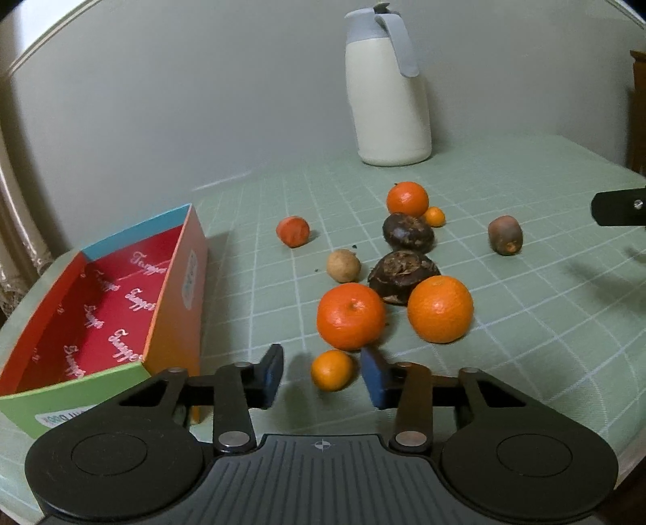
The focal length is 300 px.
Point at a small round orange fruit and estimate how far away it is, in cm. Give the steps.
Position in the image: (440, 303)
Edges: (440, 275), (440, 343)
Apparent span = 343 - 275 = 68 px
Actual span ≈ 3.9 cm
Distance from the camera = focal length · actual span / apparent span = 300 · 3.9 / 68 = 17.2 cm
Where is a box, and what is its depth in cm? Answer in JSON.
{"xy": [120, 318], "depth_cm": 25.3}
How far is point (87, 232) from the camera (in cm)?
56.4
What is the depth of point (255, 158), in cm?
54.1
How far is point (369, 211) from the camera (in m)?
0.34
